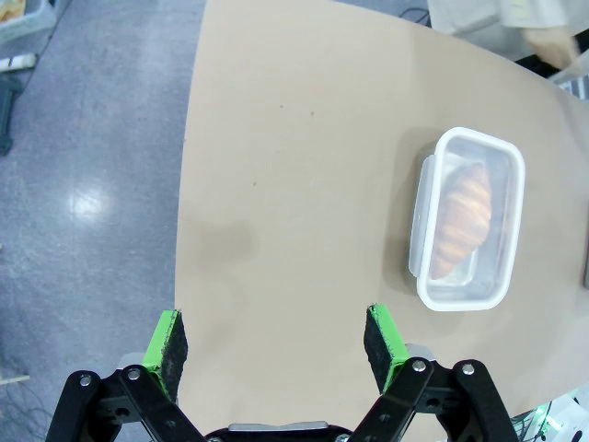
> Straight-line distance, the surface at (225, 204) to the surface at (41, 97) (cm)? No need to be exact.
132cm
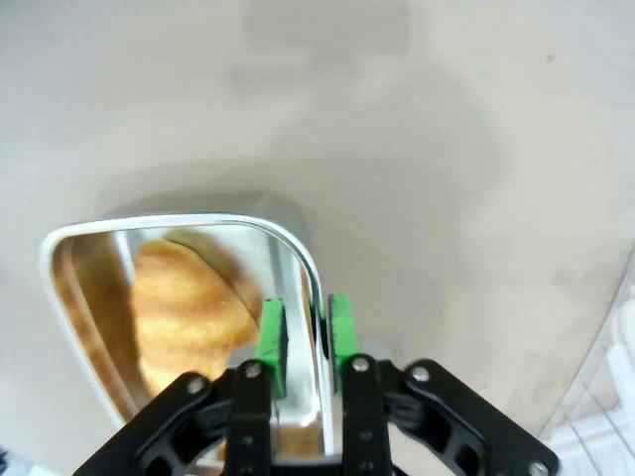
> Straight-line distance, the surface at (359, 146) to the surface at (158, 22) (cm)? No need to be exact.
11cm
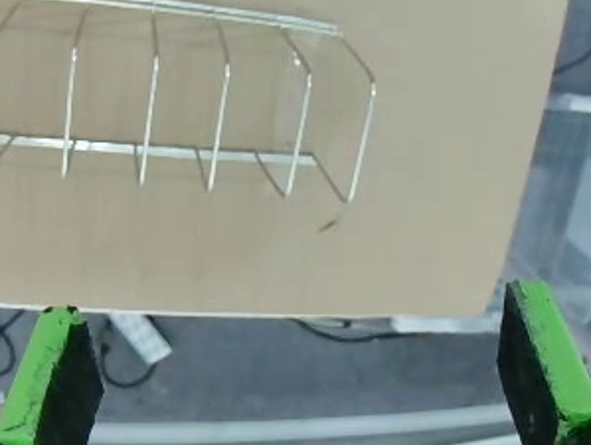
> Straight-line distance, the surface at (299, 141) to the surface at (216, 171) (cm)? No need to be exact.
6cm
